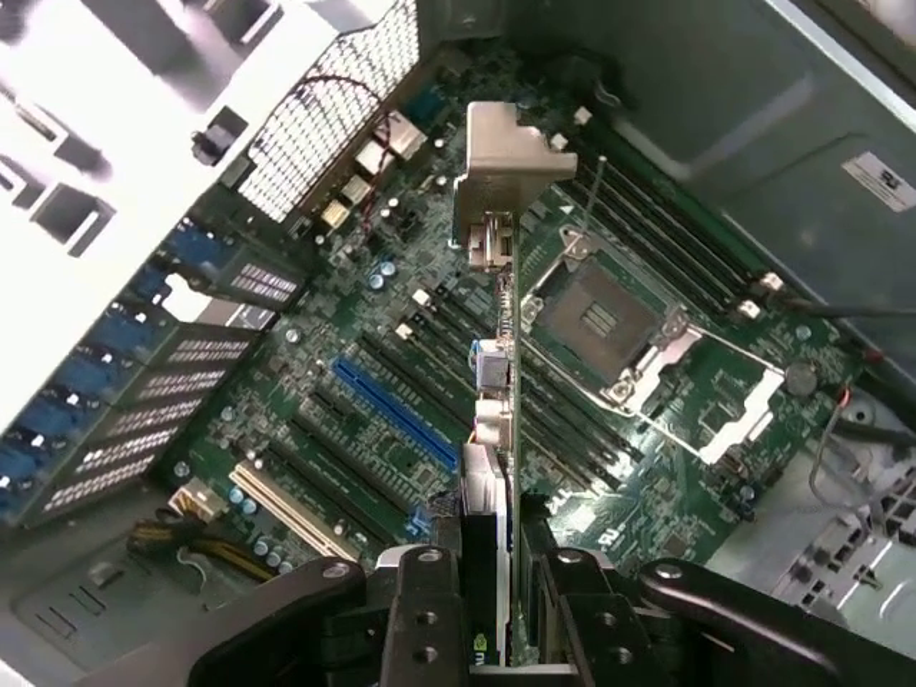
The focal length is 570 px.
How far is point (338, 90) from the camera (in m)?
0.236
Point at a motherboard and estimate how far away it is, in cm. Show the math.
Location: (676, 390)
Edge pixels: (297, 228), (706, 559)
Size in the image = sqrt((706 - 297)^2 + (559 - 228)^2) = 526 px
Real size: about 30.1 cm
Distance = focal length * real size / size in the image = 570 * 30.1 / 526 = 32.6 cm
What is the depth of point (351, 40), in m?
0.216
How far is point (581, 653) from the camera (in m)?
0.076
